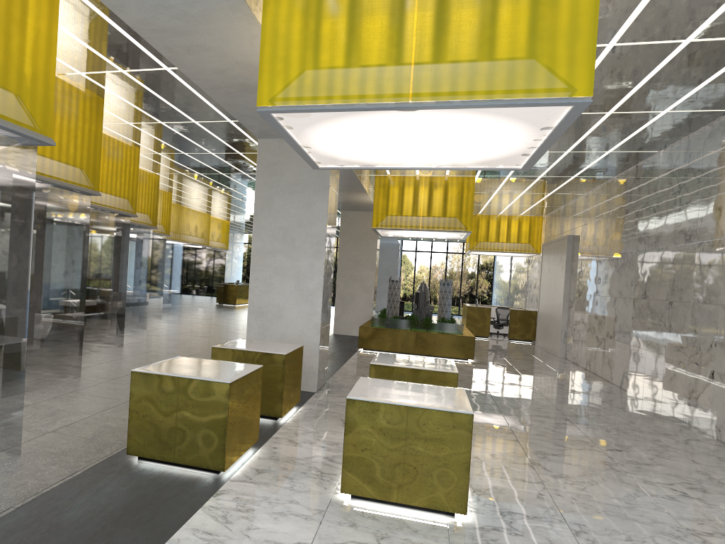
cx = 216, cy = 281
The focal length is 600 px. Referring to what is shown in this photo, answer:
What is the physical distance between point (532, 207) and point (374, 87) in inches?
889

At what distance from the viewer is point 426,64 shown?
18.9 feet

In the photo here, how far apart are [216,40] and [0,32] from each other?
2640mm

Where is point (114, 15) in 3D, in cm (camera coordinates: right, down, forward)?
(-140, -370, 842)

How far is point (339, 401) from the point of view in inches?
469

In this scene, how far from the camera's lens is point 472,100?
18.5 feet

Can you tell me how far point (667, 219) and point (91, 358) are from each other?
13862 millimetres

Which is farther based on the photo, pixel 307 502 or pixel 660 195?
pixel 660 195

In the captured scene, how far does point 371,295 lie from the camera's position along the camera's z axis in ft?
84.6

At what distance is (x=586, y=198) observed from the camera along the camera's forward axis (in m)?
20.8

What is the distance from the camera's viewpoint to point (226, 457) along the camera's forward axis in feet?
23.2

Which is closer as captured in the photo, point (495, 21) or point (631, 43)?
point (495, 21)

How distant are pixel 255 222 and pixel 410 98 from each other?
7471 millimetres

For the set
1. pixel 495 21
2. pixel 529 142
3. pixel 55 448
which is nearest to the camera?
pixel 495 21

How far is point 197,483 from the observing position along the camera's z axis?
6.90 metres

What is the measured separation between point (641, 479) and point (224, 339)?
1440cm

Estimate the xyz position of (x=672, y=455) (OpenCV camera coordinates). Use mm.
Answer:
(7150, 2726, 9476)

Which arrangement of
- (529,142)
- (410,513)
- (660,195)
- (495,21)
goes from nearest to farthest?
(495,21)
(410,513)
(529,142)
(660,195)

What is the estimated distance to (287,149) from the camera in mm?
12979

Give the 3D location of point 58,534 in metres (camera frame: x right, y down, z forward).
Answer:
(-1.41, 2.26, 5.40)

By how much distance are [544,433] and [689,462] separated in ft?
6.40

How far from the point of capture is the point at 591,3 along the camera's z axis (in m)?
5.31

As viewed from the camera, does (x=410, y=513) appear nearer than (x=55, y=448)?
Yes
